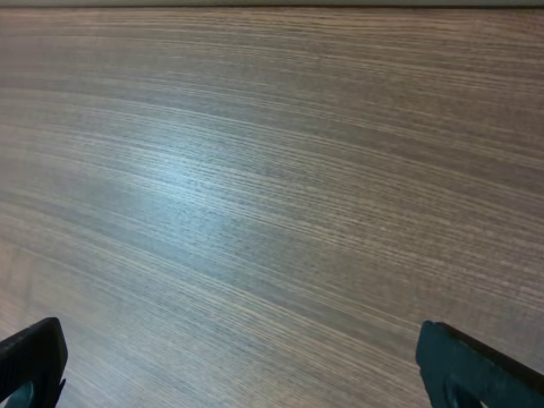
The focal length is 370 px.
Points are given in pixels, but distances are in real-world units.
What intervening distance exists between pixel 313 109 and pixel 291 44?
5.9 cm

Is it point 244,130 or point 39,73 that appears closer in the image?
point 244,130

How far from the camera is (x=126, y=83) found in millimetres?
360

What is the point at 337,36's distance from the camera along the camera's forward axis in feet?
0.936

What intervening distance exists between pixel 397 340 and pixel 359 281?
44 mm

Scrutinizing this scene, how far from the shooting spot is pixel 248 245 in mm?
294

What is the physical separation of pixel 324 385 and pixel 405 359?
59 millimetres

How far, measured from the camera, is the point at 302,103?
0.290 m

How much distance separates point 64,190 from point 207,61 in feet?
0.675

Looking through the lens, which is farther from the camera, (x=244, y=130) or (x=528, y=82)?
(x=244, y=130)

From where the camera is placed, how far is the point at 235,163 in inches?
12.04

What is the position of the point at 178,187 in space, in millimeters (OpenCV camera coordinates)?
(-84, -15, 324)

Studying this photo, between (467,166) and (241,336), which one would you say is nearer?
(467,166)

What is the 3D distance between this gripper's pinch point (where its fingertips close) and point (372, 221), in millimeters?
186

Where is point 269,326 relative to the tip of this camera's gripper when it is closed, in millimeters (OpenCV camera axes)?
(4, 59, 186)

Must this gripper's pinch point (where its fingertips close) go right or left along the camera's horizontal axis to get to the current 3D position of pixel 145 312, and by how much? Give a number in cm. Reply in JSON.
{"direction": "left", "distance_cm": 10.7}

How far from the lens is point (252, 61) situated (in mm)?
310

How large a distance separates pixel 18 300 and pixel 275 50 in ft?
1.230

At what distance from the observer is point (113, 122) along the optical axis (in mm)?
361

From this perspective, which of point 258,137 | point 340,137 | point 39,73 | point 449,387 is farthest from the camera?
point 39,73

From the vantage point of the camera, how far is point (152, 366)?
12.38 inches

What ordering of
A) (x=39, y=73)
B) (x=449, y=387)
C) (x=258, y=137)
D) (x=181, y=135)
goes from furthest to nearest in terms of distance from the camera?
(x=39, y=73) > (x=181, y=135) > (x=258, y=137) > (x=449, y=387)

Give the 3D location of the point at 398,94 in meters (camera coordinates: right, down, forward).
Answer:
(0.089, -0.078, 0.265)

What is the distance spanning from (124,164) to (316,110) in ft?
0.633

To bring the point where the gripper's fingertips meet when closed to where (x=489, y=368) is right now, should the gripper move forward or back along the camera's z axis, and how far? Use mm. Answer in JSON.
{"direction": "back", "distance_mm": 22}

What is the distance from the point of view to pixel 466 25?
25.3 cm

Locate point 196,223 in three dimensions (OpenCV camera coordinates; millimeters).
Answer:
(-65, 17, 313)
